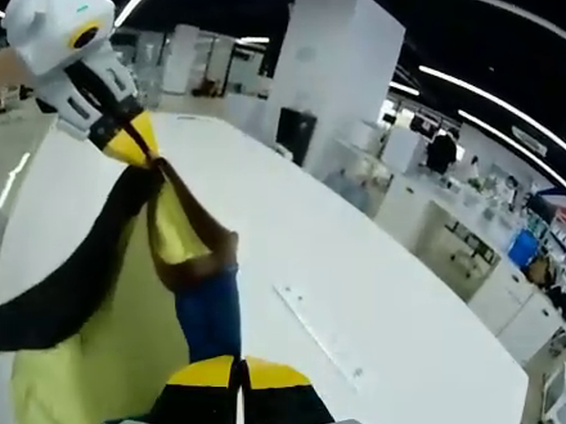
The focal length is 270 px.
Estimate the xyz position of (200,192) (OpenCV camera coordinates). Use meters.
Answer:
(-0.257, -0.065, 0.822)

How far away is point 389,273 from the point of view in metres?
0.754

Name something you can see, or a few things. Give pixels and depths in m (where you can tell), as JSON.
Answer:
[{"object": "thin grey strip", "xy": [318, 334], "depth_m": 0.478}, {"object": "white pillar", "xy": [331, 71], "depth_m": 2.641}, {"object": "black band", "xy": [54, 296]}, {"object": "garment", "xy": [112, 341]}]

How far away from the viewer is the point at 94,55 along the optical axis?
164mm

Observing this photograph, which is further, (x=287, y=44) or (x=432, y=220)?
(x=287, y=44)

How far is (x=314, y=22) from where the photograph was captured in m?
2.690

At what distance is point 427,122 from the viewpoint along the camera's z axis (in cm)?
438.7

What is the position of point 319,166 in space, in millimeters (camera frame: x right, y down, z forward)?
(423, -521, 3066)

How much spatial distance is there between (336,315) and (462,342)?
41.7 cm

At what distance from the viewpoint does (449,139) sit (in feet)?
12.170

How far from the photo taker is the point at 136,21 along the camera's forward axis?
4890mm

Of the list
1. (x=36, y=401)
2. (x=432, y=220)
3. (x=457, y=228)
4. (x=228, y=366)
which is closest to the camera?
(x=228, y=366)

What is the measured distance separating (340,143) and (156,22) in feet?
19.761

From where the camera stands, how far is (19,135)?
10.515 ft

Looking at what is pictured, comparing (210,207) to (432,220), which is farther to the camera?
(432,220)

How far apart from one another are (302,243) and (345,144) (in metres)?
2.125

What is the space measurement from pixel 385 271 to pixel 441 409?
43.4cm

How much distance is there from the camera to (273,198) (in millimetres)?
937
